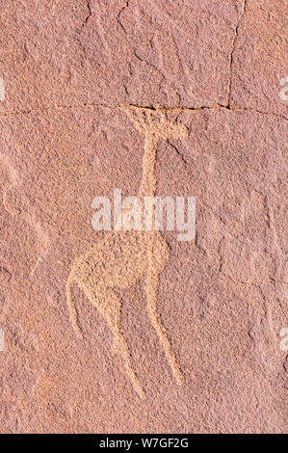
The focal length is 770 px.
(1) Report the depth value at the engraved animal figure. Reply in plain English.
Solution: Somewhere near 103.6 centimetres.
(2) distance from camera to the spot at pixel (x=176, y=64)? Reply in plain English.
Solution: 104.6 centimetres or so.
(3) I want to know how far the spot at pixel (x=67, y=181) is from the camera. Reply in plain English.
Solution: Maybe 103.7 centimetres.
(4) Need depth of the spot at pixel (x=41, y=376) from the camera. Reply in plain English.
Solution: Looks like 103.8 centimetres.
